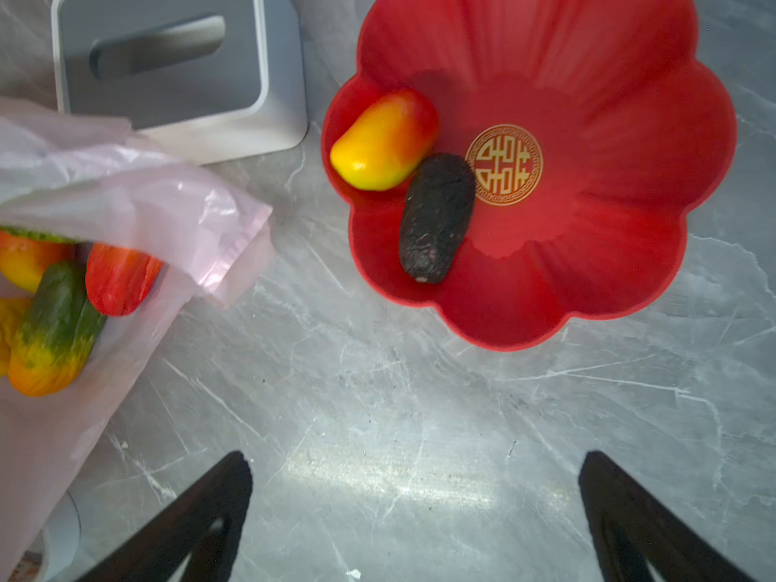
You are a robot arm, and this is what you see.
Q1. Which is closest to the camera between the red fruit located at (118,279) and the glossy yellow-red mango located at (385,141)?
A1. Should be the glossy yellow-red mango.

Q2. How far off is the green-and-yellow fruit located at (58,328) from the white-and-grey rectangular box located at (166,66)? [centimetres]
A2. The distance is about 23.1 cm.

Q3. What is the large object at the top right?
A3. It is a red, flower-shaped bowl.

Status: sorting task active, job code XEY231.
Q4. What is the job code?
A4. The code is XEY231.

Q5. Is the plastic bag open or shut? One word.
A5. Open

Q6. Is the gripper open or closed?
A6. It is open.

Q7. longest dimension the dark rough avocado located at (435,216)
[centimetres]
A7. My estimate is 8.4 cm.

